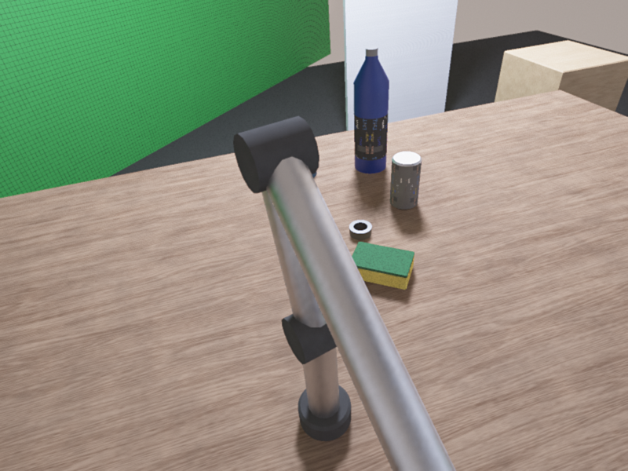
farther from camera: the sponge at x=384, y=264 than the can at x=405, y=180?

no

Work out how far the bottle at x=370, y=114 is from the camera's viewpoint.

102.7 centimeters

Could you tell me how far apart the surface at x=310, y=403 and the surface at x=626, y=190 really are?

91.9 centimeters

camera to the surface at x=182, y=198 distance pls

109.5 centimeters

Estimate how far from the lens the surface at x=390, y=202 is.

99.8 centimeters

